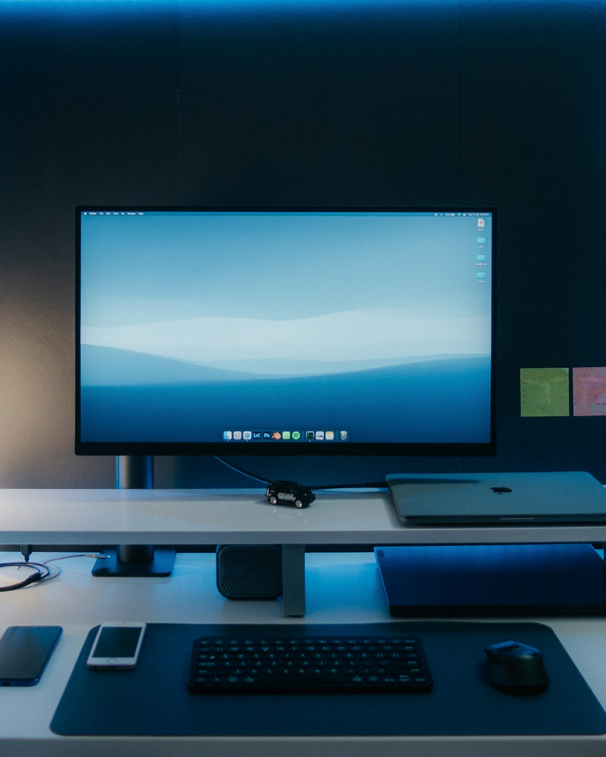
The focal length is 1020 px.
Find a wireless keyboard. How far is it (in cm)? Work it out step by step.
Position in the image: (308, 665)
Opposite edges: (190, 665), (426, 665)
Size in the image = 426 - 190 = 236 px
True size ~ 27.7 cm
Distance from the camera = focal length * true size / size in the image = 1020 * 27.7 / 236 = 119.7 cm
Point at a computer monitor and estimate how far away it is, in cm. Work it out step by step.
Position in the image: (285, 330)
Opposite edges: (79, 330), (491, 330)
Size in the image = 491 - 79 = 412 px
True size ~ 57.6 cm
Distance from the camera = focal length * true size / size in the image = 1020 * 57.6 / 412 = 142.6 cm
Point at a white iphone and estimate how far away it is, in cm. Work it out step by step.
Position in the image: (117, 647)
Opposite edges: (88, 667), (145, 625)
Size in the image = sqrt((145 - 88)**2 + (667 - 625)**2) = 71 px
True size ~ 8.6 cm
Distance from the camera = focal length * true size / size in the image = 1020 * 8.6 / 71 = 123.5 cm
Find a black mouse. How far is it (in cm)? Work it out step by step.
Position in the image: (516, 668)
Opposite edges: (485, 650), (548, 682)
Size in the image = sqrt((548 - 485)**2 + (682 - 650)**2) = 71 px
True size ~ 8.1 cm
Distance from the camera = focal length * true size / size in the image = 1020 * 8.1 / 71 = 116.4 cm
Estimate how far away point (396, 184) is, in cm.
159.5
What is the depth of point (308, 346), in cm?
142.8
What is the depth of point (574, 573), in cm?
142.3
